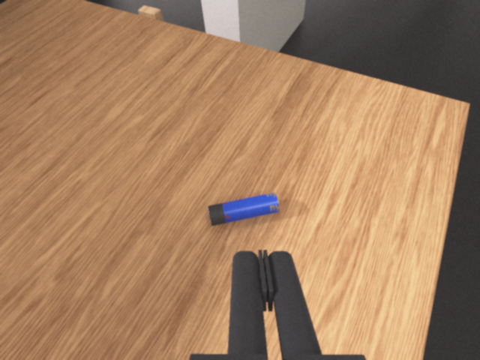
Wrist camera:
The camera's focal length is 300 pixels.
<question>What's the remaining forward stroke to the battery, in centimeters?</question>
<answer>14.1 cm</answer>
<question>tcp to pixel (58,337) along the approach axis, how far
I need it in centimeters.</question>
<answer>7.3 cm</answer>
<question>Q: in the gripper frame, how should the end effector translate to align with pixel (58,337), in centimeters?</question>
<answer>left: 16.9 cm, then down: 12.1 cm</answer>
<question>In gripper terms, how much left/right and up/down until the tool tip points at pixel (213,63), in centimeters?</question>
<answer>left: 5.4 cm, then up: 12.5 cm</answer>
<question>In the wrist view, how should the gripper be shifted to sit in line with pixel (79,282), in centimeters?</question>
<answer>left: 16.4 cm, then down: 9.1 cm</answer>
<question>the depth at pixel (213,63), in centimeters?</question>
<answer>46.6 cm</answer>
